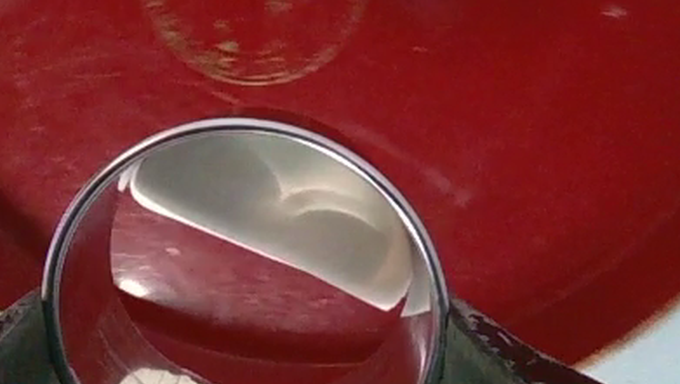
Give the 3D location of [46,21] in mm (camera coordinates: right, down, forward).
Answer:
(-96, -56, 236)

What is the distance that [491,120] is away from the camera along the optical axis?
0.225 meters

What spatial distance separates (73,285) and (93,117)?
0.126m

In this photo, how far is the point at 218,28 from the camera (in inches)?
8.93

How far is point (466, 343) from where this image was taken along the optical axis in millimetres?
121

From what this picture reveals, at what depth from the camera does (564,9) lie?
0.210 metres

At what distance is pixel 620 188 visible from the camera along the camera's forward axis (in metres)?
0.227

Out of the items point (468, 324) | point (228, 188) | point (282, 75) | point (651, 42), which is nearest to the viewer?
point (468, 324)

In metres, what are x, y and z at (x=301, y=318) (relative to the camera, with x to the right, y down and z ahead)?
(-0.014, 0.045, 0.263)

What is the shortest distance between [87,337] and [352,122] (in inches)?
4.66

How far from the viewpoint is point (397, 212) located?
0.434 ft

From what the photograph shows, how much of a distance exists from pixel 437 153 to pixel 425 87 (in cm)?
2.1

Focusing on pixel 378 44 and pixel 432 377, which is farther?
pixel 378 44

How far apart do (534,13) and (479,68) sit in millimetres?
21

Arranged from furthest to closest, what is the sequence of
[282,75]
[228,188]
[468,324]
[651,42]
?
[282,75] > [651,42] > [228,188] > [468,324]

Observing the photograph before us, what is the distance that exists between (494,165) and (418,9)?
0.052 m

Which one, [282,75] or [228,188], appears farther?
[282,75]

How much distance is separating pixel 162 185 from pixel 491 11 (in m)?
0.113

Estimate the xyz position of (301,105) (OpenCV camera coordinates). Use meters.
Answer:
(-0.013, -0.027, 0.233)

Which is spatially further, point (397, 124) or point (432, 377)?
point (397, 124)

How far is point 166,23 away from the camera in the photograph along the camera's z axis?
0.229m

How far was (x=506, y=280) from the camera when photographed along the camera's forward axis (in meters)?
0.245

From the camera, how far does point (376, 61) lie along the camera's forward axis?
0.734 ft
